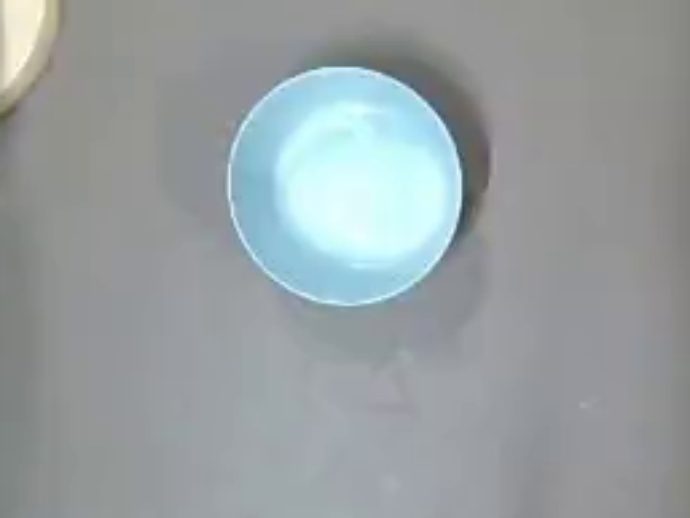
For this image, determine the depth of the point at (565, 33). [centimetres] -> Around 55.3 cm.
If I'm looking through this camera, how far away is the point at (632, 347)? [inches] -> Around 21.9 in.
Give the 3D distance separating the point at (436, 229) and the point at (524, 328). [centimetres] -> Around 7.4 cm.
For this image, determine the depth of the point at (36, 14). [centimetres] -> Around 59.8 cm.
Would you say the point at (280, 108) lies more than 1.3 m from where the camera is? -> No.
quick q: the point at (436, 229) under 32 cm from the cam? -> No.
